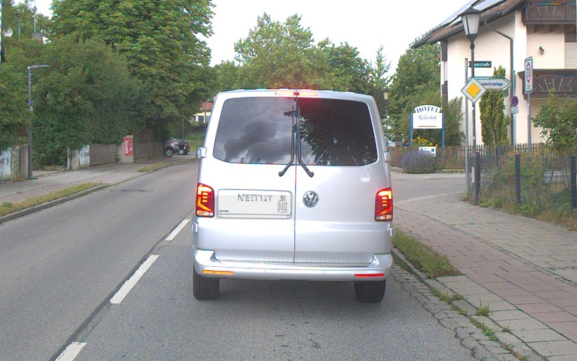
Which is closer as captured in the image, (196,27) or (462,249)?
(462,249)

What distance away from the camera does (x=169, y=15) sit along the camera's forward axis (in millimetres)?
45092

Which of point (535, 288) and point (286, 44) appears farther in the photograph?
point (286, 44)

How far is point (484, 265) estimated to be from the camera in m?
9.14

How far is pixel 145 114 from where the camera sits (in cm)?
4508

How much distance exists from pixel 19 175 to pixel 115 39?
20.8m

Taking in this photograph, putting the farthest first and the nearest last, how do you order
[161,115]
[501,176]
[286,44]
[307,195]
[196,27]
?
[286,44] > [196,27] > [161,115] > [501,176] > [307,195]

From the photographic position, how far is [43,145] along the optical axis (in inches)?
1282

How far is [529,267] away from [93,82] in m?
28.5

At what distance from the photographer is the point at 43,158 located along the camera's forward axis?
32979mm

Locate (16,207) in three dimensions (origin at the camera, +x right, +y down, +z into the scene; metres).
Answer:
(-5.50, 0.51, 14.90)

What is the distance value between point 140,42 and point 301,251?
39300 mm

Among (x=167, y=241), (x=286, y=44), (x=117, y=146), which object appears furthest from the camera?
(x=286, y=44)

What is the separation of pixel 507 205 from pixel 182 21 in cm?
3450

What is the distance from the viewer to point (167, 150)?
57705mm

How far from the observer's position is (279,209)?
6.49 m

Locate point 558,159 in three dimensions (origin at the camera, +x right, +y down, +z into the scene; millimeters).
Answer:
(5296, -401, 14846)

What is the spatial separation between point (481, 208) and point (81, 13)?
33.9 meters

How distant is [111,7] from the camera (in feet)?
147

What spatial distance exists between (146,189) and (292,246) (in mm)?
17346

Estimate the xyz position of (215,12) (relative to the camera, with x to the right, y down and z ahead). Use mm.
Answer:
(-4946, -10769, 49644)

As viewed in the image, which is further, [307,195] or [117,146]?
[117,146]

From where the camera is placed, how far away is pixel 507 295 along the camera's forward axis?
24.5ft
